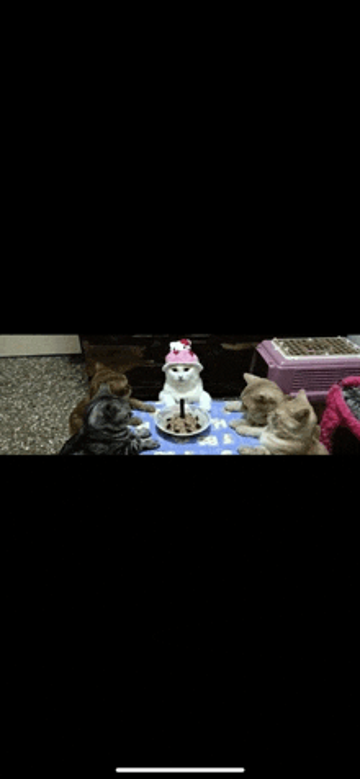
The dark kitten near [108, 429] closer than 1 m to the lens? no
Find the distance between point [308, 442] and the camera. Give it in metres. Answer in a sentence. I'd say 1.80 m.
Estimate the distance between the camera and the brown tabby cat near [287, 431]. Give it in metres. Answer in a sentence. It's about 1.82 m away.
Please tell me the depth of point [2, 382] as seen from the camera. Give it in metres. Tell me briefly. About 2.70 m from the camera.
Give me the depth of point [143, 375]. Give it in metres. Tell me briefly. 2.47 m or so.
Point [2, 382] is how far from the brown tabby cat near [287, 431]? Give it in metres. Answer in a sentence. I get 1.60 m.
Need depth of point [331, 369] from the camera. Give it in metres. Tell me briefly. Around 2.35 m.
